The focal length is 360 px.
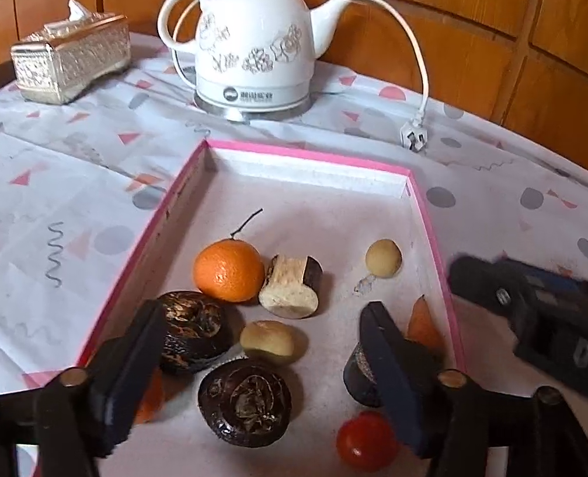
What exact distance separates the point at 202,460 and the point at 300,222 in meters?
0.18

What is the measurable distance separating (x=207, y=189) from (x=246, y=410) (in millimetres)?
195

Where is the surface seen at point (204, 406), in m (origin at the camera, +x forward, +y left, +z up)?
(0.148, 0.039, -0.078)

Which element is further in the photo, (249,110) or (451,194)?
(249,110)

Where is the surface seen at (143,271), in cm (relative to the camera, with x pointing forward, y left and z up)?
(20.7, 9.2, -2.1)

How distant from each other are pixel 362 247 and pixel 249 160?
12.5 centimetres

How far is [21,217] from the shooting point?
0.24m

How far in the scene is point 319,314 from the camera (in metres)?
0.22

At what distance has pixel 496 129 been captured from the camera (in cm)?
44.3

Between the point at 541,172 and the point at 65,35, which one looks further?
the point at 541,172

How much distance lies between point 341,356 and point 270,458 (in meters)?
0.07

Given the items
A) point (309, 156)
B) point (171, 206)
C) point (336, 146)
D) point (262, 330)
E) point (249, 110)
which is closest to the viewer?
point (262, 330)

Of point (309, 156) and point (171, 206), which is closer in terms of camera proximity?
point (171, 206)

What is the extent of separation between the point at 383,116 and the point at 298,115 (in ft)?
0.39

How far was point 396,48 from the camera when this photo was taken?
452mm

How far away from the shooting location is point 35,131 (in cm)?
34.4

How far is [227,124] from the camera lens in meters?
0.38

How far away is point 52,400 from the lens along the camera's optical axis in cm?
6.0

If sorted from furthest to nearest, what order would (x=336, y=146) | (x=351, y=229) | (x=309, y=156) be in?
(x=336, y=146) > (x=309, y=156) > (x=351, y=229)

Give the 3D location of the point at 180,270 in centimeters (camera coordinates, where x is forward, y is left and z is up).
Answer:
(22.7, 7.4, -2.2)

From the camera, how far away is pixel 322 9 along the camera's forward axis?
364mm

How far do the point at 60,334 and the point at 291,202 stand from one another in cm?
19.9

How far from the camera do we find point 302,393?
179 mm
